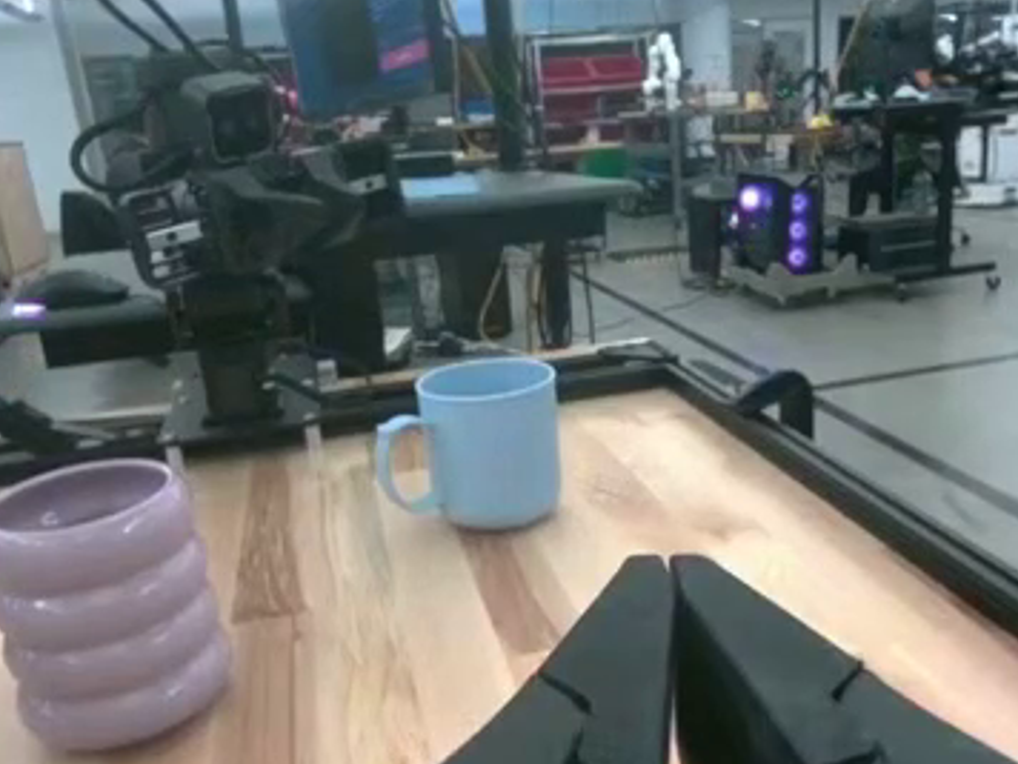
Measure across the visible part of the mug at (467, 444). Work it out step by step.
Physical span ≈ 10.9 cm
Edge pixels: (467, 364), (467, 527)
Span in pixels = 527 − 364 = 163 px
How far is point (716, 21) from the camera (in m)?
5.798
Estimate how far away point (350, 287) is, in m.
1.114
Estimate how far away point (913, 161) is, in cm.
509.8
